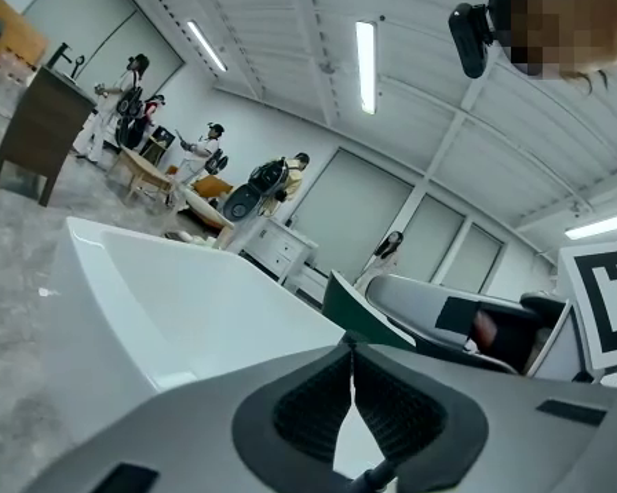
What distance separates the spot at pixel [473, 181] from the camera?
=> about 2.45 m
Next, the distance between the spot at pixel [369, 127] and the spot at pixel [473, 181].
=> about 1.92 m
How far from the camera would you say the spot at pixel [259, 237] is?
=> about 3.12 m
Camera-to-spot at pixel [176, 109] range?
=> about 4.37 m
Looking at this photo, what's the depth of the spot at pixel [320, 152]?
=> about 3.71 m
